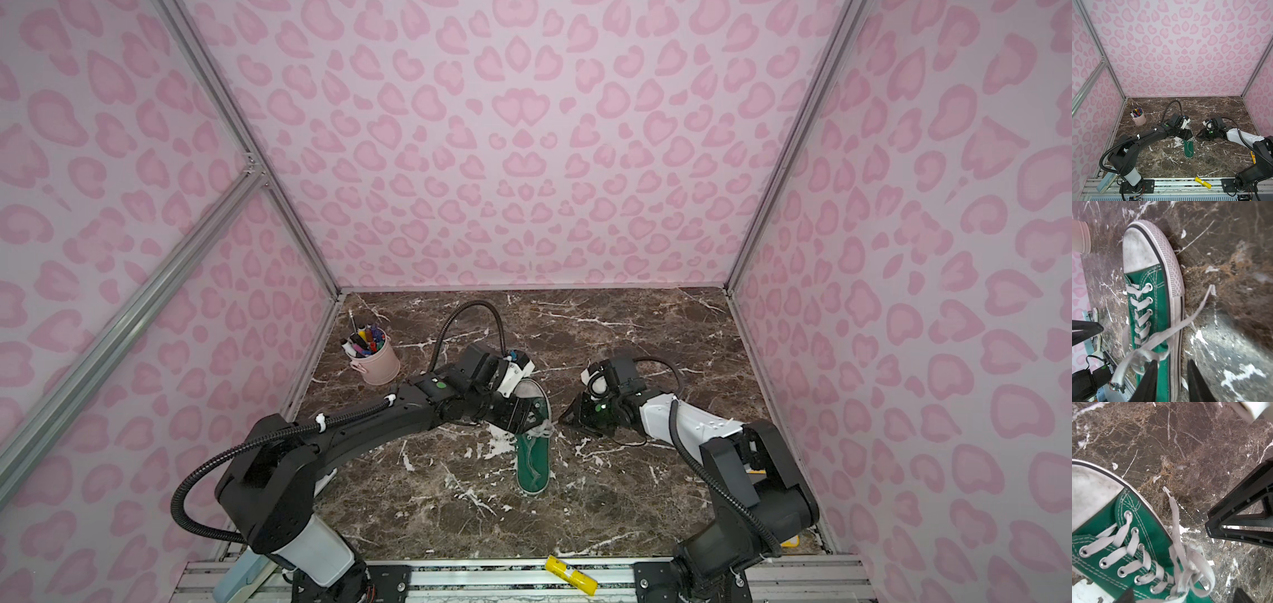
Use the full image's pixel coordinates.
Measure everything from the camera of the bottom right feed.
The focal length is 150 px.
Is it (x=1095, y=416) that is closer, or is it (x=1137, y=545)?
(x=1137, y=545)

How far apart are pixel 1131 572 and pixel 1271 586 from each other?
269 mm

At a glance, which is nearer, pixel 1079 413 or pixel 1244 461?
pixel 1079 413

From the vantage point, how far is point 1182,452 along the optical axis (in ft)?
0.739

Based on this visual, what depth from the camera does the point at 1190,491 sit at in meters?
0.221

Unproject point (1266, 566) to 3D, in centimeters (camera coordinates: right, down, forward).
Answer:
(17.6, 11.2, 25.8)

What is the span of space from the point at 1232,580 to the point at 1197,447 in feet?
0.680

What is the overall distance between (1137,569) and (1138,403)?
198 mm

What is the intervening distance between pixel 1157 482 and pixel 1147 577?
0.369 feet

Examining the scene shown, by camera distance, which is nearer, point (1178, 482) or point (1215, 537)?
point (1215, 537)

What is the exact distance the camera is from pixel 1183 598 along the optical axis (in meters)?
0.132

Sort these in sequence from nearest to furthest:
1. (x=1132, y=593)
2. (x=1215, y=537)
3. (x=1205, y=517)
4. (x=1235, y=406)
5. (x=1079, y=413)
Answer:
1. (x=1132, y=593)
2. (x=1235, y=406)
3. (x=1215, y=537)
4. (x=1079, y=413)
5. (x=1205, y=517)

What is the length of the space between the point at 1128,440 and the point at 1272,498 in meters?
0.175

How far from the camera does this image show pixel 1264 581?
0.252 metres

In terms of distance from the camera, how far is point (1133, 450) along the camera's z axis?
0.197 m

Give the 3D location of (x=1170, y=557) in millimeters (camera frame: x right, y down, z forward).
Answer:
(-2, 57, 161)

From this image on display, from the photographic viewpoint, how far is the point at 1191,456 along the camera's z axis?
0.758 feet

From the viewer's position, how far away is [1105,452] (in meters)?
0.184

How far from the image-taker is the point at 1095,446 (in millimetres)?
182

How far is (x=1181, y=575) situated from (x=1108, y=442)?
0.165 meters

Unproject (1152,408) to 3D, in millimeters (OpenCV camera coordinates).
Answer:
(-27, -122, 218)

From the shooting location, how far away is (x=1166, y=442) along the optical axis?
21.8 centimetres

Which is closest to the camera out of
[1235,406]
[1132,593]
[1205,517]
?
[1132,593]
